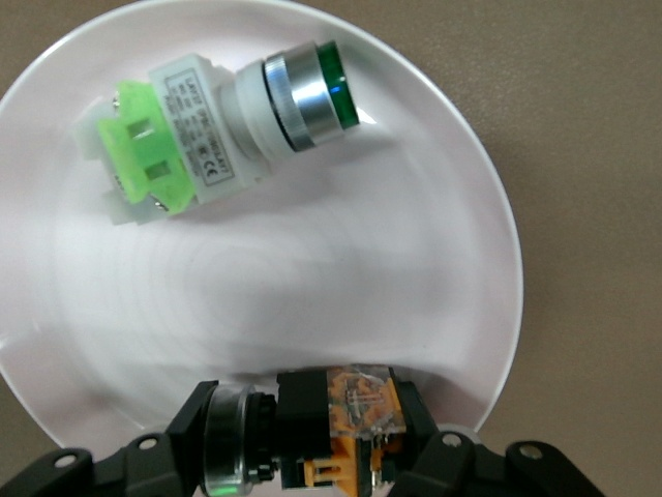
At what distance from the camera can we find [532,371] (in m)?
0.147

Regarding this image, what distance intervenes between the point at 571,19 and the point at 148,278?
164mm

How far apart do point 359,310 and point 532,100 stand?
8.9 centimetres

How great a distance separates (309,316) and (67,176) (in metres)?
0.100

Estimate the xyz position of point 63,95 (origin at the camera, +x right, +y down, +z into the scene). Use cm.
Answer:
(-8.5, -4.9, 12.5)

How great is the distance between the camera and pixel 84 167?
139 mm

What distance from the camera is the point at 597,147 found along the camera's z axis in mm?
125

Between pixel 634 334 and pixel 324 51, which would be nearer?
pixel 324 51

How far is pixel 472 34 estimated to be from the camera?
12.0 cm

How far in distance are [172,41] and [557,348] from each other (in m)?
0.164

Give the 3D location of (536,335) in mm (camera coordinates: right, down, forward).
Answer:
(73, 31, 143)

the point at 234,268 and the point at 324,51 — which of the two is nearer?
the point at 324,51

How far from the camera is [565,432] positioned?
0.500 ft

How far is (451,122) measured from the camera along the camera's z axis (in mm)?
114

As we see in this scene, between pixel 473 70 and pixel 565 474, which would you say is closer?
pixel 565 474

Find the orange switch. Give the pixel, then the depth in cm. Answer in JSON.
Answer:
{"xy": [347, 425], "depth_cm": 12.3}

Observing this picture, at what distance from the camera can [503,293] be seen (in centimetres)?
12.7

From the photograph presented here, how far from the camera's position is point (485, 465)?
0.347 ft
